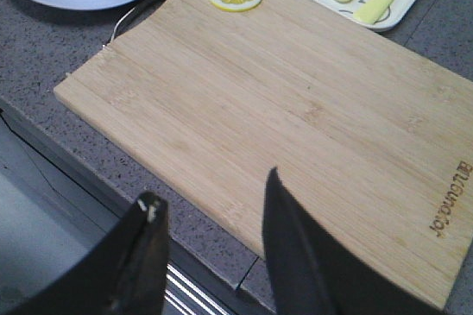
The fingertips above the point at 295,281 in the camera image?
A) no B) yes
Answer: B
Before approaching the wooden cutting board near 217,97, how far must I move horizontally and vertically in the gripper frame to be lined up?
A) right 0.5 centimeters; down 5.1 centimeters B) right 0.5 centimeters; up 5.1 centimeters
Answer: A
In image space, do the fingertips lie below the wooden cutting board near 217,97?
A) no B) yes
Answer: B
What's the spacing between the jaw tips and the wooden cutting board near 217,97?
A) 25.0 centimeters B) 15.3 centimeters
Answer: A
